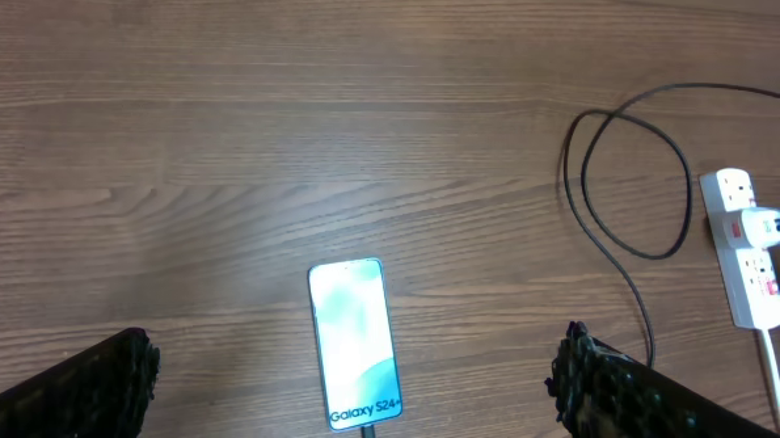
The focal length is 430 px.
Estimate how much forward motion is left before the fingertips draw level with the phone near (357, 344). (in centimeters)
~24.4 cm
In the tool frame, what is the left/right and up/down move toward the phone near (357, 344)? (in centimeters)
0.4 cm left and 23.7 cm down
